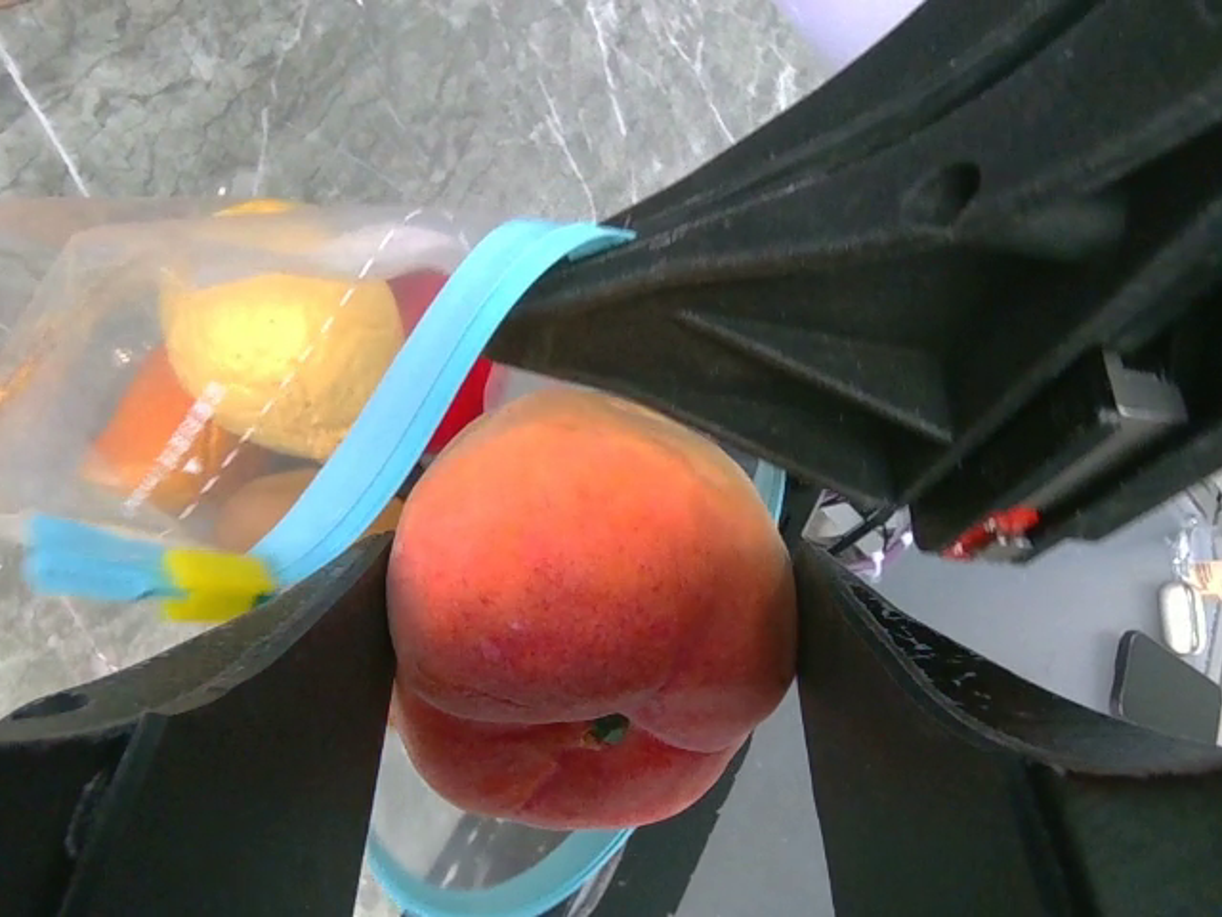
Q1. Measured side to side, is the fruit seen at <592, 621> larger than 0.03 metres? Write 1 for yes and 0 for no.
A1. 1

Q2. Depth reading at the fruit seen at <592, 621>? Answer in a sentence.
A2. It's 0.116 metres away.

